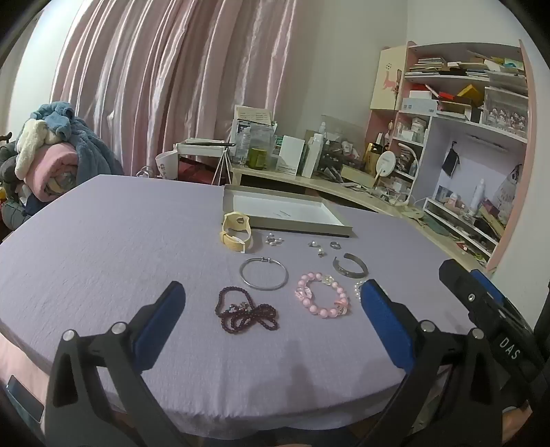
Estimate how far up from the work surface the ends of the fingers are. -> around 11.1 cm
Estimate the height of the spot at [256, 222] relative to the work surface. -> around 1.7 cm
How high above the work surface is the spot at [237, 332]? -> around 0.0 cm
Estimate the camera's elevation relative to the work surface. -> around 19.6 cm
